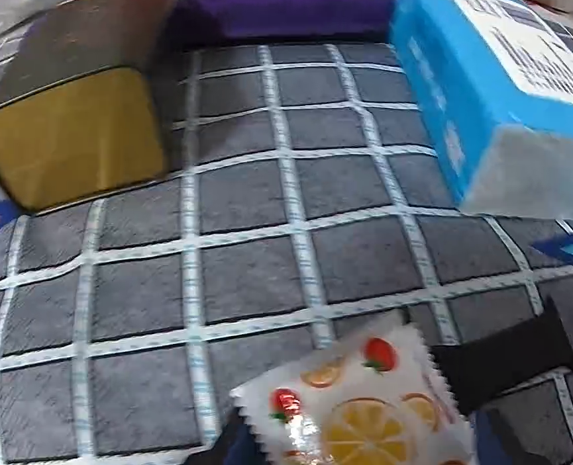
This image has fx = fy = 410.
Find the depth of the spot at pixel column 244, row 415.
roughly 10.3 centimeters
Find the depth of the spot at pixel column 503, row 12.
roughly 18.0 centimeters
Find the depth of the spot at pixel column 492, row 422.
roughly 8.5 centimeters
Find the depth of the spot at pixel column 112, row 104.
roughly 13.8 centimeters
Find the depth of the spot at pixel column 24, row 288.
roughly 14.3 centimeters
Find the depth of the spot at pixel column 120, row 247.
roughly 15.3 centimeters
